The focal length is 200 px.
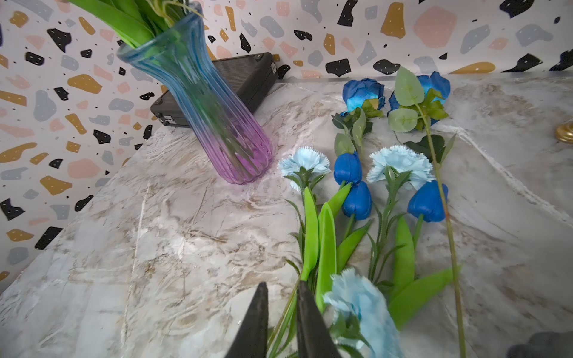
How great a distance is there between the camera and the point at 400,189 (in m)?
0.26

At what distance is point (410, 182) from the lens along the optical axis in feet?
0.76

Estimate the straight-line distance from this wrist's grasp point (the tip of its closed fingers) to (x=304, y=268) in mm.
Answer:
135

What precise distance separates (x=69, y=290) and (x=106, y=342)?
155 mm

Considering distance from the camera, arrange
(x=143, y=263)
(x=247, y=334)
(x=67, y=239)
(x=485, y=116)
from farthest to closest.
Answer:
(x=67, y=239) > (x=143, y=263) > (x=485, y=116) > (x=247, y=334)

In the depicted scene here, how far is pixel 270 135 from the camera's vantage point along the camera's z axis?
1.321 ft

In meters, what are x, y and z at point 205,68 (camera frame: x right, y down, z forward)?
(-0.089, -0.118, 0.233)

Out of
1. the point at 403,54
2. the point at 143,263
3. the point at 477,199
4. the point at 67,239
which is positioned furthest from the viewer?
the point at 67,239

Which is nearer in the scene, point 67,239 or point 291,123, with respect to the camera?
point 291,123

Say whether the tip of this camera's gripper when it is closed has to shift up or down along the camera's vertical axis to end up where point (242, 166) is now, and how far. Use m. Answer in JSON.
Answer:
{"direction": "up", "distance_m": 0.067}

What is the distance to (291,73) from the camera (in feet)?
1.73

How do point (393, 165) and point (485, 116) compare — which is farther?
point (485, 116)

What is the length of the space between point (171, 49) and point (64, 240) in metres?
0.51

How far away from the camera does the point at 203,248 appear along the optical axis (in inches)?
12.03

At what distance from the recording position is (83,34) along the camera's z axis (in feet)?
1.62

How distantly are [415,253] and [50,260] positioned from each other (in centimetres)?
66.3

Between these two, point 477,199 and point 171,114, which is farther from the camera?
point 171,114

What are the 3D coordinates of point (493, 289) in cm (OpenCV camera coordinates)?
(18.9, 9.3, 17.9)

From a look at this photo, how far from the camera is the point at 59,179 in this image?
50.8 centimetres

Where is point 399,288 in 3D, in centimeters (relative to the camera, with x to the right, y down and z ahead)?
(11.3, 9.9, 19.2)

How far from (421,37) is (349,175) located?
295 mm

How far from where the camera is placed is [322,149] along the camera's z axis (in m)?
0.34

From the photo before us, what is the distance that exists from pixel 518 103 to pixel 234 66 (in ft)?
1.71

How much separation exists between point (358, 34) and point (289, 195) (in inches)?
12.92

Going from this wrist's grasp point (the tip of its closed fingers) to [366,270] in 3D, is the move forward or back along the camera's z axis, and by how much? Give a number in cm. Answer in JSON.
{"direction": "forward", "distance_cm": 12.4}

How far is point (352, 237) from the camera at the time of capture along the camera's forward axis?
0.23 metres

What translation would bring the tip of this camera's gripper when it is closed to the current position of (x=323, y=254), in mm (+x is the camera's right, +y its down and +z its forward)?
(42, 24, 115)
